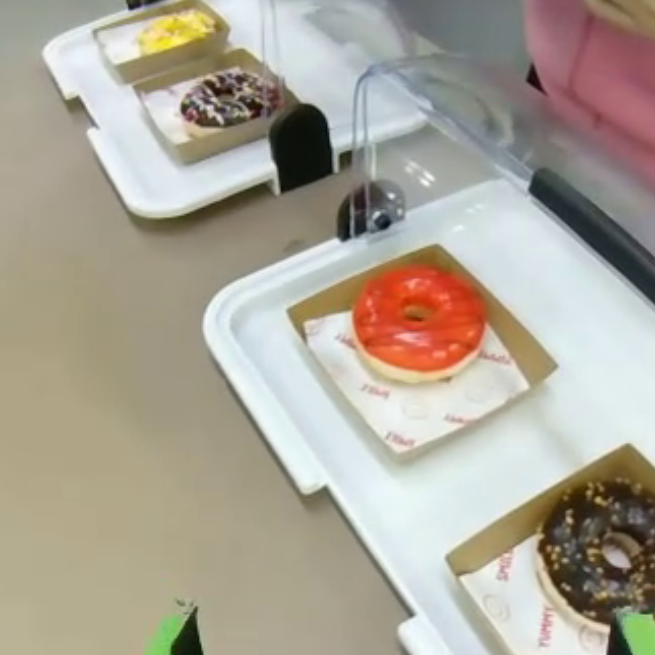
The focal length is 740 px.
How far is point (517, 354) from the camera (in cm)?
50.5
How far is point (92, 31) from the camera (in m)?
0.777
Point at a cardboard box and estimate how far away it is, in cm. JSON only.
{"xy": [110, 35], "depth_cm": 78.2}
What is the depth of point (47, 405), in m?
0.497
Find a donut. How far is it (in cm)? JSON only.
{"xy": [418, 314], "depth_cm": 50.2}
